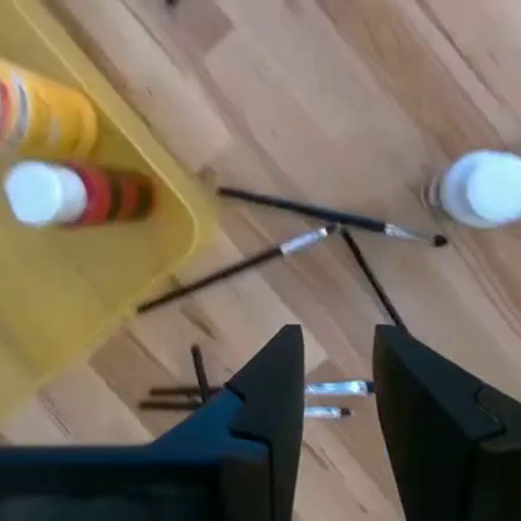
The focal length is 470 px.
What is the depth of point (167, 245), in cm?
30.9
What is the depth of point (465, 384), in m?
0.074
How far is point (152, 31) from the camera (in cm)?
29.2
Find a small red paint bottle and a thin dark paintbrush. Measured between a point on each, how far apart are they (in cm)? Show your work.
Small red paint bottle: at (61, 194), depth ≈ 20.7 cm
Thin dark paintbrush: at (330, 216), depth ≈ 29.3 cm
Gap in the image plane ≈ 12.5 cm
Depth gap = 29.3 - 20.7 = 8.6 cm
Total distance = √(gap in the image plane² + depth gap²) = √(12.5² + 8.6²) = 15.2 cm
